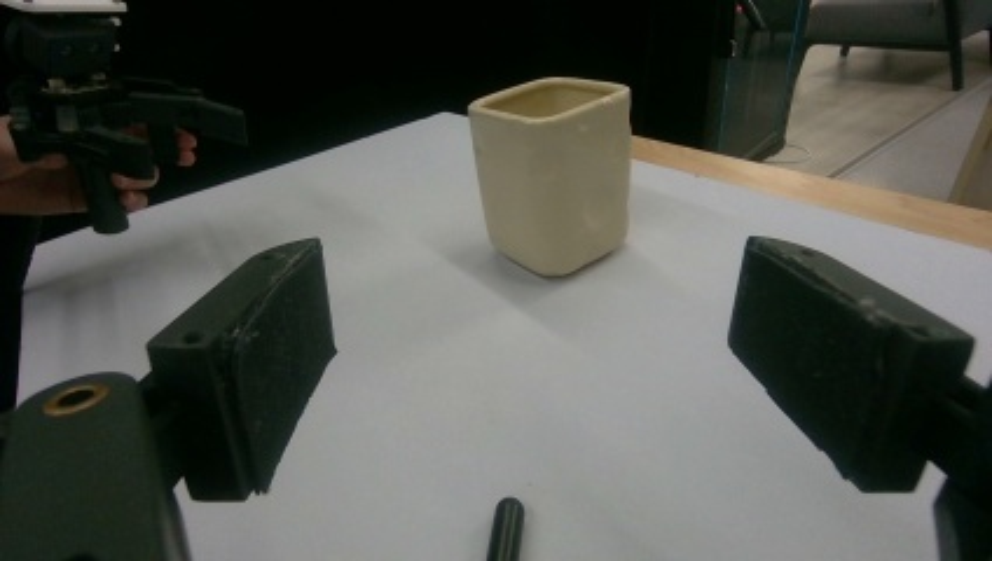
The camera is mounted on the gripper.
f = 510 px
length (the cup at column 555, row 174): 13.8 cm
required jaw opening for the cup at column 555, row 174: 9.6 cm
the cup at column 555, row 174 depth (from camera): 29.0 cm
